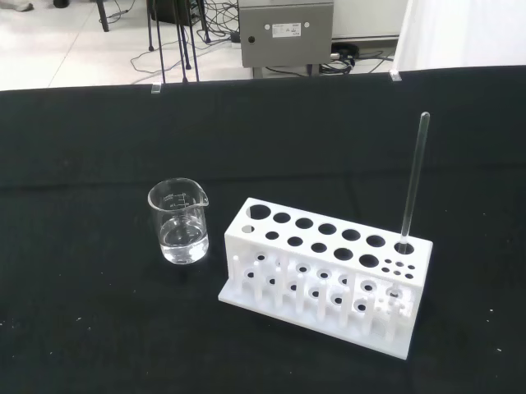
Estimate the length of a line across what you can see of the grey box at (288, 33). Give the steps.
Actual span ≈ 43.8 cm
Opposite edges: (240, 33), (331, 33)
Apparent span = 331 - 240 = 91 px
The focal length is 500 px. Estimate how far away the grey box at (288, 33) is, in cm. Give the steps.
Depth = focal length · actual span / apparent span = 500 · 43.8 / 91 = 240.7 cm
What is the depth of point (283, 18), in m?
2.37
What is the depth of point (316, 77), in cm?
106.4
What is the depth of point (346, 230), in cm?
58.4
